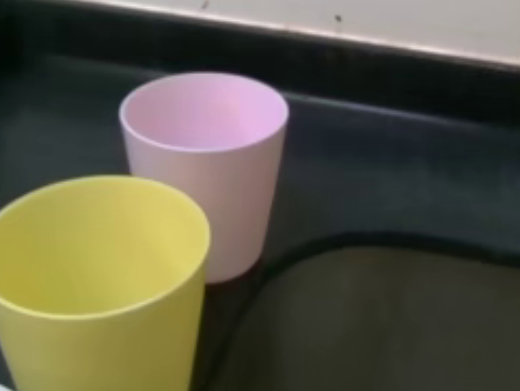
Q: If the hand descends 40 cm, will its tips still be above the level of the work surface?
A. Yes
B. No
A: B
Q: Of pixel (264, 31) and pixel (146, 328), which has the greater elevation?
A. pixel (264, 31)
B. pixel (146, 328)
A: B
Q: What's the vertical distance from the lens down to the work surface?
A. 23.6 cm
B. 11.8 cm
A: A
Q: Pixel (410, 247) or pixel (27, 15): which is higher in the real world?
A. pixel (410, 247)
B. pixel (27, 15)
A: B
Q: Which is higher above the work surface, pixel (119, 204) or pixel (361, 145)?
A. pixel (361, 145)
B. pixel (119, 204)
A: B
